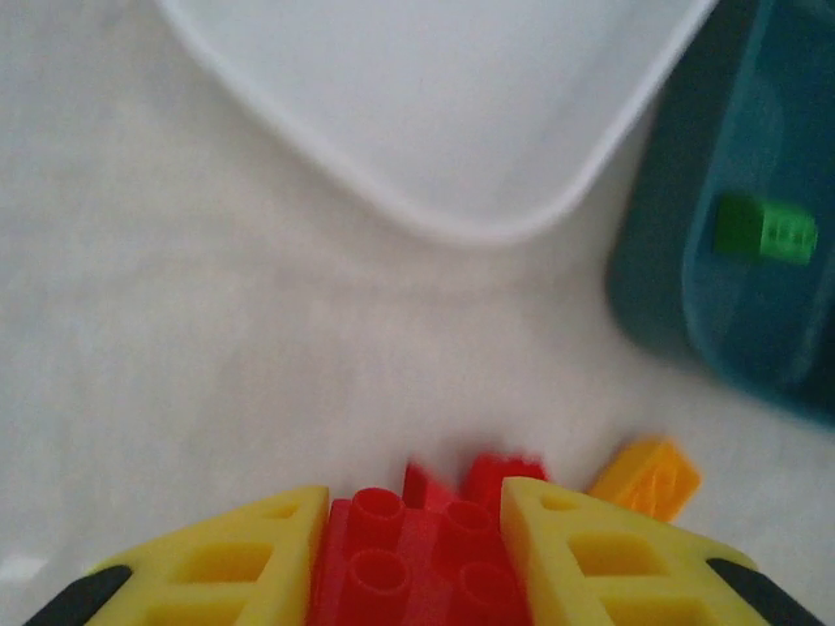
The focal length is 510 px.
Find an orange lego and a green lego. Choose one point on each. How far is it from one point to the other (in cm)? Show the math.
Orange lego: at (646, 476), depth ≈ 24.0 cm
Green lego: at (767, 231), depth ≈ 24.2 cm
Difference in the image plane ≈ 13.1 cm
Depth difference = 24.2 - 24.0 = 0.2 cm
Distance = √(difference in the image plane² + depth difference²) = √(13.1² + 0.2²) = 13.1 cm
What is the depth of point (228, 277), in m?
0.211
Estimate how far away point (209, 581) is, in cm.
7.0
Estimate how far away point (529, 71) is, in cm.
23.9
